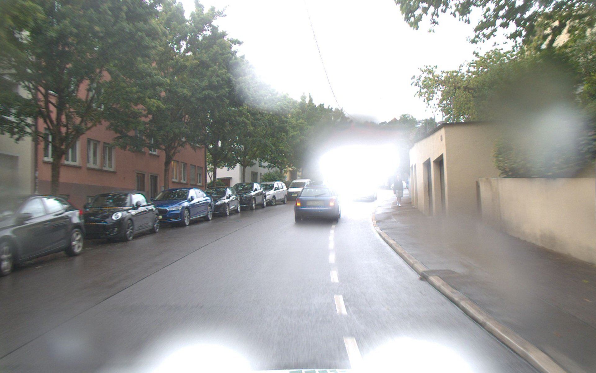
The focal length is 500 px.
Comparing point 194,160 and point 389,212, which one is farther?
point 194,160

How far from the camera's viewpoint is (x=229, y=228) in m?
17.4

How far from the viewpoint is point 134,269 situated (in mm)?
9221

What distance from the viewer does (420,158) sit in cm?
2328

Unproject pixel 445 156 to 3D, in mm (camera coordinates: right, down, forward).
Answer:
(4790, -864, 16803)

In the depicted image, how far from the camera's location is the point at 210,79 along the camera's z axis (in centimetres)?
2320

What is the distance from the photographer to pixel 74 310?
613cm

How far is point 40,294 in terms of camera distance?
23.7 ft

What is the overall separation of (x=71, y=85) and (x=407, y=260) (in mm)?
15600

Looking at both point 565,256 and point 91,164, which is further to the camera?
point 91,164

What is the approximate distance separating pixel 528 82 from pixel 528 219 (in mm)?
2916

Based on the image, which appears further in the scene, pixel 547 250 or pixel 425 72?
pixel 425 72

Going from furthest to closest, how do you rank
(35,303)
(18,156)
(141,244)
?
1. (18,156)
2. (141,244)
3. (35,303)

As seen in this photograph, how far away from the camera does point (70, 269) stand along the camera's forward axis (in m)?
9.56

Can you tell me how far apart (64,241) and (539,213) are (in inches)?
401

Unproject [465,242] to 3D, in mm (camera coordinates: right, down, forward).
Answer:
(3797, 1305, 11685)

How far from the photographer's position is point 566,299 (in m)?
6.10

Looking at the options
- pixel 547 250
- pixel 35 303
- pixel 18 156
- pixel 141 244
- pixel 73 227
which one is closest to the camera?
pixel 35 303

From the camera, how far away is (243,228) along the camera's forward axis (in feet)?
56.9

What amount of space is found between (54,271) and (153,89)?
996cm

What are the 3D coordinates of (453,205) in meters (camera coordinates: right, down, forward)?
(4.97, 0.68, 16.49)

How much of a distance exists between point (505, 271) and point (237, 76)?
20.3 m

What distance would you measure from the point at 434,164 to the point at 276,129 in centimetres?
2038
